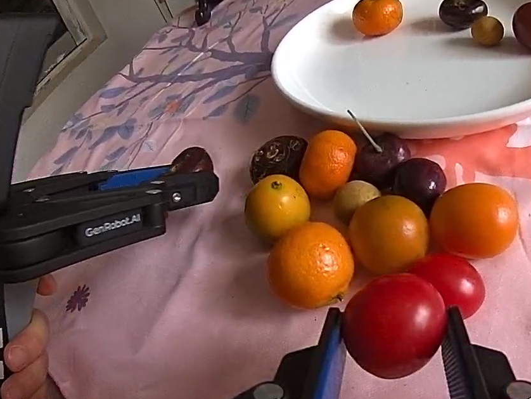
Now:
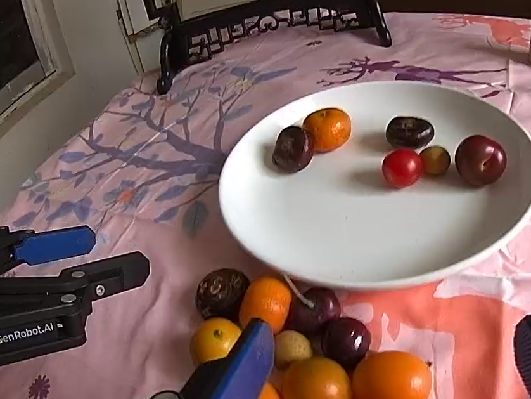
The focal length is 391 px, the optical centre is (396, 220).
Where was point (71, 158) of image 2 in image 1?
[112, 93]
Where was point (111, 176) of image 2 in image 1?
[156, 96]
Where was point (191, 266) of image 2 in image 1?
[244, 147]
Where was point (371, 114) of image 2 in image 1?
[421, 2]
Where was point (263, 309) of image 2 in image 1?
[326, 156]
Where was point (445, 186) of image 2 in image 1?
[503, 53]
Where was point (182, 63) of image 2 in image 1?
out of view
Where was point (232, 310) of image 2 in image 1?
[291, 170]
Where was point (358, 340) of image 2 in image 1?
[432, 181]
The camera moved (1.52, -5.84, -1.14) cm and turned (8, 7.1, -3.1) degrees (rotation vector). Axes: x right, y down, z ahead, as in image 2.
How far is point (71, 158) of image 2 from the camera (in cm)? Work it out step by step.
Same point in image 1: (112, 93)
Lens distortion: too large to triangulate
Depth ≈ 41.0 cm
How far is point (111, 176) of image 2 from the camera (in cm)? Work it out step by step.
Same point in image 1: (156, 96)
Lens distortion: too large to triangulate
Depth ≈ 37.0 cm
